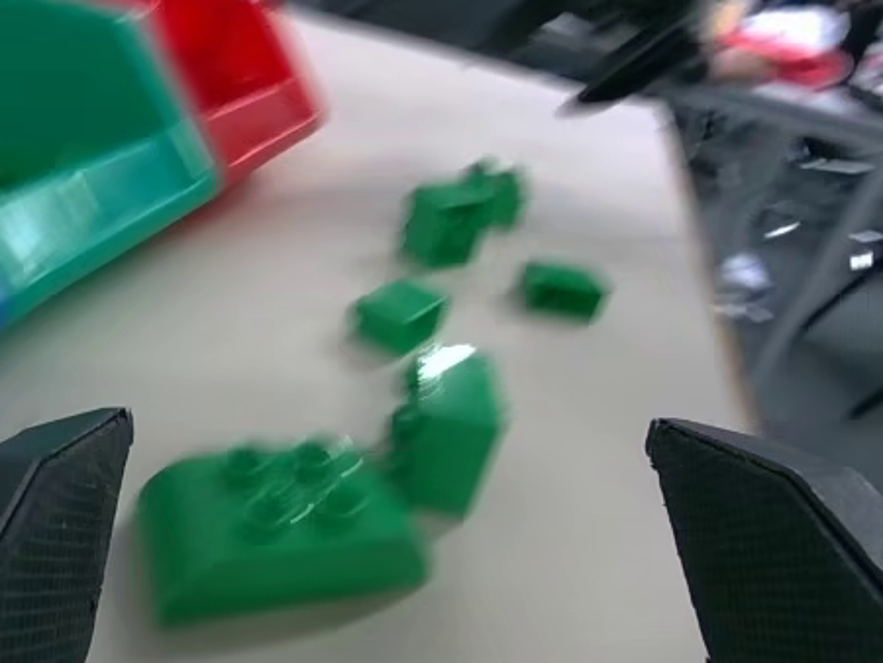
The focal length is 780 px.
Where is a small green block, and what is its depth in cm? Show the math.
Position in the image: (397, 318)
Endpoints: (364, 297), (434, 332)
Size in the image = sqrt((434 - 364)^2 + (332 - 297)^2) = 78 px
Actual size ≈ 2.8 cm
Distance from the camera = focal length * actual size / size in the image = 780 * 2.8 / 78 = 28.0 cm
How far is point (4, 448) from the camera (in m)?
0.079
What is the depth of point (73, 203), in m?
0.219
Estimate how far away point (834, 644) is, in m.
0.066
